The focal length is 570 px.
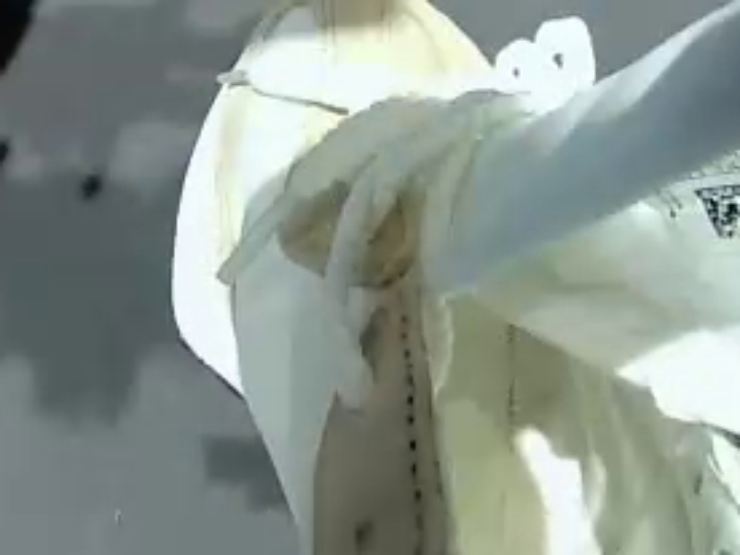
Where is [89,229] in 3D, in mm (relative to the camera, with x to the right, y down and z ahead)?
(-129, -27, 241)

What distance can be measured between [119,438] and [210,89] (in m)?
0.164

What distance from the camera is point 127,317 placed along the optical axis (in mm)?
231

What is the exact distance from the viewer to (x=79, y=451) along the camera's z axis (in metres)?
0.220

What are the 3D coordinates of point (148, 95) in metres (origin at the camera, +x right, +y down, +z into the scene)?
(-0.106, -0.093, 0.254)

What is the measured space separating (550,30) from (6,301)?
0.292 metres

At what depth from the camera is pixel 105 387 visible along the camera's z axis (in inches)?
8.87

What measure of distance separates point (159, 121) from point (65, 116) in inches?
2.25

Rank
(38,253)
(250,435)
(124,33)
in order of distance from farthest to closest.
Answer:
1. (124,33)
2. (38,253)
3. (250,435)

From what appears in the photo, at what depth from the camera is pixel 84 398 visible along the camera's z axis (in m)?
0.225

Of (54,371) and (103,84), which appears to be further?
(103,84)

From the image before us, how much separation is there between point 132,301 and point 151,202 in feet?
0.149

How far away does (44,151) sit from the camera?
0.824 feet

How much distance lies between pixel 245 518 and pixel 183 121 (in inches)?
7.05

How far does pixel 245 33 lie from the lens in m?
0.258

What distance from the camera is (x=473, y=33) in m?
0.254

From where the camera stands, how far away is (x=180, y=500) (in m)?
0.214

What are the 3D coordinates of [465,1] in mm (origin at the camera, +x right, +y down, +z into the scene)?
(46, -140, 258)

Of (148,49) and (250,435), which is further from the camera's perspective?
(148,49)

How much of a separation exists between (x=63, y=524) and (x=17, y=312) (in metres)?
0.102

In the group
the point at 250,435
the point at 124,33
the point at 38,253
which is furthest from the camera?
the point at 124,33

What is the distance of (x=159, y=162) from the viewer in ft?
0.806
